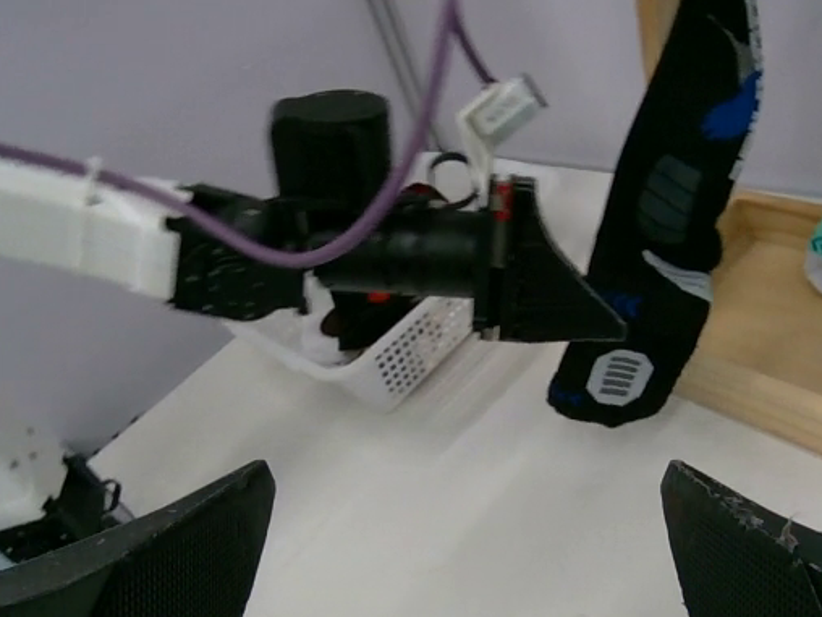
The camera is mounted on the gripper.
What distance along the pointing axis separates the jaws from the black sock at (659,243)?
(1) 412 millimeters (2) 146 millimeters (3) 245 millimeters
3
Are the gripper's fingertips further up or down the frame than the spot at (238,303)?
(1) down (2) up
1
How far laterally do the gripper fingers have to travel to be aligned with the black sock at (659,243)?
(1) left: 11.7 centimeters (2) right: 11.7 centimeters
2
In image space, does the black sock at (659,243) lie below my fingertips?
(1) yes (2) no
2
